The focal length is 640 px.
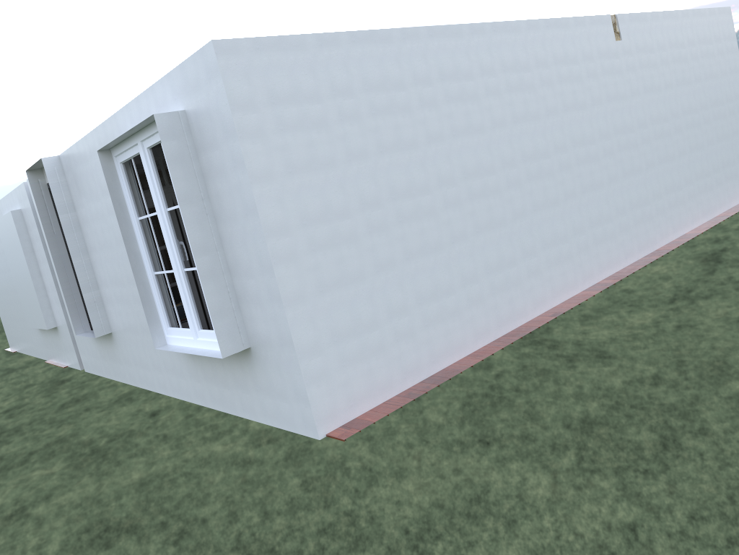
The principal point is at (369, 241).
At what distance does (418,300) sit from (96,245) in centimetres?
436

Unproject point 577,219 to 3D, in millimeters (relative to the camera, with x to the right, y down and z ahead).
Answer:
(2319, -249, 7116)

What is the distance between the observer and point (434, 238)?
18.7 ft

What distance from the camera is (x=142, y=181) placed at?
15209mm

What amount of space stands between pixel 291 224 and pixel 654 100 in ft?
19.4

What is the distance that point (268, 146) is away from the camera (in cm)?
472

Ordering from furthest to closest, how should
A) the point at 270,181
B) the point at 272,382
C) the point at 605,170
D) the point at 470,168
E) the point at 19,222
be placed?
the point at 19,222
the point at 605,170
the point at 470,168
the point at 272,382
the point at 270,181

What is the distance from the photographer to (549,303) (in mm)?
6679

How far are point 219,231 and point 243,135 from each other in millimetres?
944

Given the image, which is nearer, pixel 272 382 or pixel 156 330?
pixel 272 382

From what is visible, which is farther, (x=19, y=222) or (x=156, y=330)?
(x=19, y=222)

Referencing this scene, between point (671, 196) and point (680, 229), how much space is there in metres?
0.47

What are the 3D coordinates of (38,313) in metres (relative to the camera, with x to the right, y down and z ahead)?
(-5.46, 1.19, 10.55)

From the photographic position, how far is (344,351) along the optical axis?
500 cm

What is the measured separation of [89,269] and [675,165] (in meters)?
7.83

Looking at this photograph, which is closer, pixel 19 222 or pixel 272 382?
pixel 272 382

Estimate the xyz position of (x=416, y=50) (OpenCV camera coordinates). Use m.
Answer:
(0.42, -1.71, 5.75)

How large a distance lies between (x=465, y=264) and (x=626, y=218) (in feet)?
9.54

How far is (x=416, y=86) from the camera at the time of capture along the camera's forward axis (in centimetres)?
572

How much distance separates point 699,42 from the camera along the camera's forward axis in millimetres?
9418

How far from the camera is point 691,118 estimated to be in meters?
9.05

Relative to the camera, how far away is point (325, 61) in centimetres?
510

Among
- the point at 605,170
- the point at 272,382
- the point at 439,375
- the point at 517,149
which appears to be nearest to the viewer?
the point at 272,382
